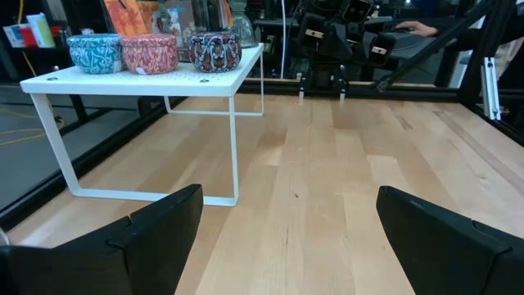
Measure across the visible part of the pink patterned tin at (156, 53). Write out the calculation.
Physical size ≈ 5.9 cm
Opposite edges: (123, 57), (176, 51)
Apparent size = sqrt((176 - 123)^2 + (57 - 51)^2) = 53 px
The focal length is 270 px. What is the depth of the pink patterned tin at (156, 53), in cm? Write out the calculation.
Distance = focal length * physical size / apparent size = 270 * 5.9 / 53 = 30.1 cm
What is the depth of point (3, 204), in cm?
32.2
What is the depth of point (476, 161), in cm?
43.6
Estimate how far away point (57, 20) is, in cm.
209.9
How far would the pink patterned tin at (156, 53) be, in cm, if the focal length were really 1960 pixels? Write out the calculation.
Distance = focal length * physical size / apparent size = 1960 * 5.9 / 53 = 218.2 cm
